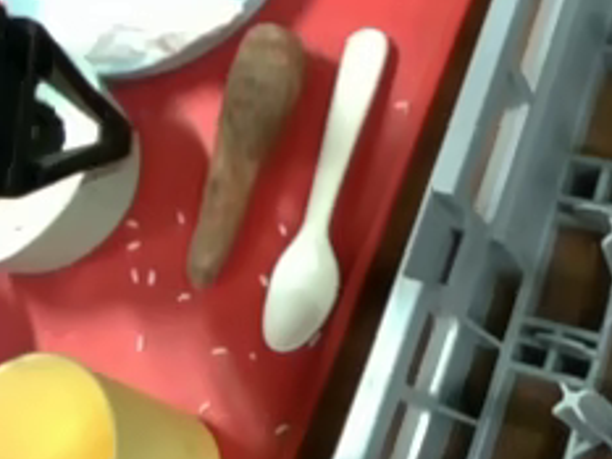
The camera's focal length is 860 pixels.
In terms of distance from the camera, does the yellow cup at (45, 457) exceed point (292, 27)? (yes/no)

No

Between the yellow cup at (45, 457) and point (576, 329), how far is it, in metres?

Approximately 0.214 m

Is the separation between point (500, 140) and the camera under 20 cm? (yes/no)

No

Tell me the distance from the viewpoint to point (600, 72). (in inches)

Approximately 13.9 in

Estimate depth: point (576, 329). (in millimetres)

Approximately 318 mm

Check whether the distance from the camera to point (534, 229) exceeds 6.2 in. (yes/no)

Yes

